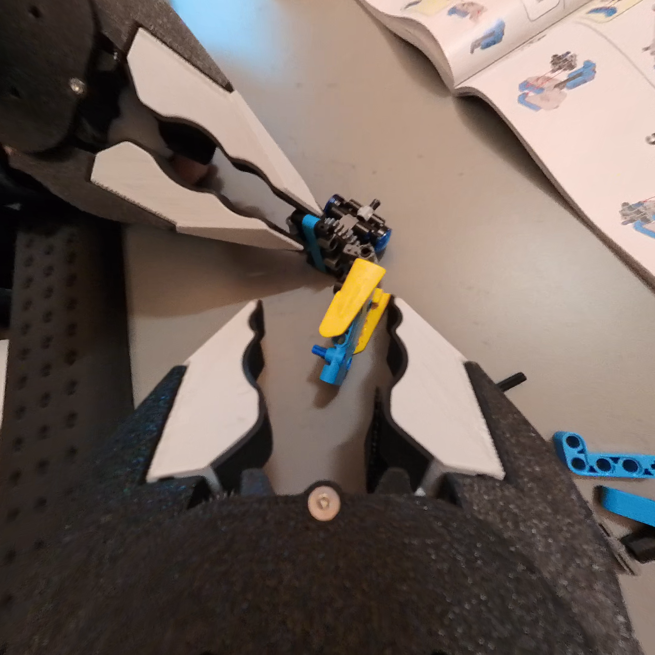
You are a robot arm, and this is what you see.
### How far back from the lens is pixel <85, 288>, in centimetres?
20.7 centimetres or so.

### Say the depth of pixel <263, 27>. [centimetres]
Roughly 25.6 centimetres from the viewpoint.

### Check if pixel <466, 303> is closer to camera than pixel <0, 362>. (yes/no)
yes

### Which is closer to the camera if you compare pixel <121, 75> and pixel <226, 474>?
Pixel <226, 474>, it seems.

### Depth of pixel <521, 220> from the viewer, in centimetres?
That's 14.5 centimetres.

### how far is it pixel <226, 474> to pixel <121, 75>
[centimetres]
17.0 centimetres

